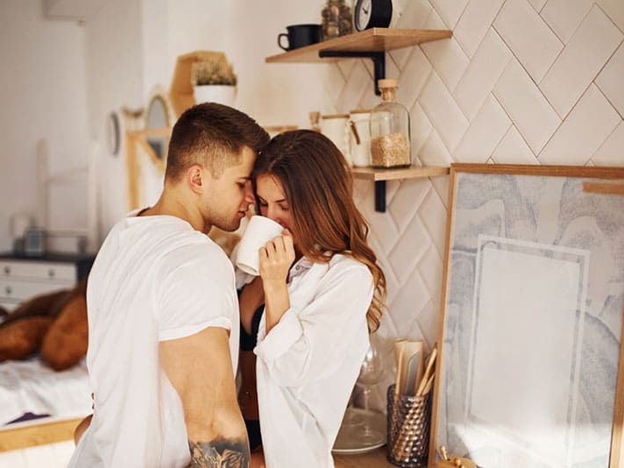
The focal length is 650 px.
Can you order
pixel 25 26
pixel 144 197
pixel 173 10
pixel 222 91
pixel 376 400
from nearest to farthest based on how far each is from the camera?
pixel 376 400, pixel 222 91, pixel 173 10, pixel 144 197, pixel 25 26

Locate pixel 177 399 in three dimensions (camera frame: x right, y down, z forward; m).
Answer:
(-0.30, 0.37, 1.45)

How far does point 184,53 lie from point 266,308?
82.4 inches

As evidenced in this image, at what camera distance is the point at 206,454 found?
1308mm

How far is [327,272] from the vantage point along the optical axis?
151 centimetres

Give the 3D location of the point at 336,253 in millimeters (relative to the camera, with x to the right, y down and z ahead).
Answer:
(57, 46, 1536)

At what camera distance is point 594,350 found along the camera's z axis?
130cm

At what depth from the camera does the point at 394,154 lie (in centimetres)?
163

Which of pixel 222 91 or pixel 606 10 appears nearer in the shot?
pixel 606 10

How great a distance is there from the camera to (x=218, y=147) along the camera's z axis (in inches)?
59.7

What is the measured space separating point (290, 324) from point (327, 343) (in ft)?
0.32

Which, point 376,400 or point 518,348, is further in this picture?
point 376,400

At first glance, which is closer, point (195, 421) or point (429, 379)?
point (195, 421)

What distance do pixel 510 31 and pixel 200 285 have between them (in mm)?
874

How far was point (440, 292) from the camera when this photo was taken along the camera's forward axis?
172cm

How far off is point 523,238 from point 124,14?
4.02 metres

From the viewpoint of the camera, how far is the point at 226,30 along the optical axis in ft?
9.09

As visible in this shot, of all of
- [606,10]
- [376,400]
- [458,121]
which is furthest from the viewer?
[376,400]

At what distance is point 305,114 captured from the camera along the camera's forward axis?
7.50 feet

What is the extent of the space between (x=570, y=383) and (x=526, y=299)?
0.65ft

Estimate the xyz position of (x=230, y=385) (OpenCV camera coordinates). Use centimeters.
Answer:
(-16, 30, 130)

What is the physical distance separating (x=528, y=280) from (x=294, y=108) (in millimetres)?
1208

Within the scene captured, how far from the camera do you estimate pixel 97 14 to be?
17.3 ft
